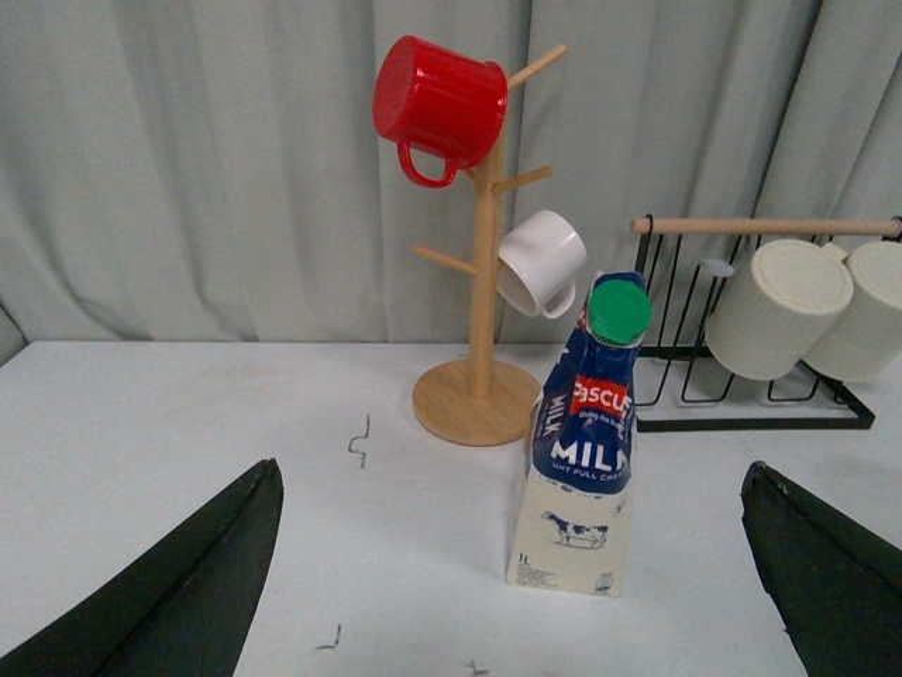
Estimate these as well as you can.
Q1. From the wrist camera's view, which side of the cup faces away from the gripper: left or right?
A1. right

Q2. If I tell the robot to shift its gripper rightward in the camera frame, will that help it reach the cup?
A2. yes

